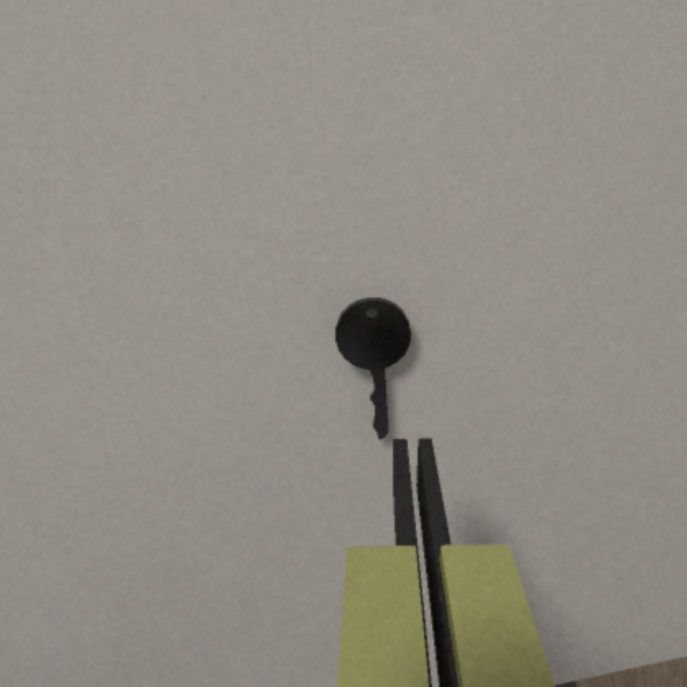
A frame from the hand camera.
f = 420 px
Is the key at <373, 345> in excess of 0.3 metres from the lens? Nope
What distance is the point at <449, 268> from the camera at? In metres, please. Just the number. 0.129
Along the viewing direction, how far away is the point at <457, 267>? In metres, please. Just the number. 0.129
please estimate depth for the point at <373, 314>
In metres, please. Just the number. 0.137
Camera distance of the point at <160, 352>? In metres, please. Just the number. 0.147
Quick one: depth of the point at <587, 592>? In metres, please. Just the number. 0.193
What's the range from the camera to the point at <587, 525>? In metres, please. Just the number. 0.174
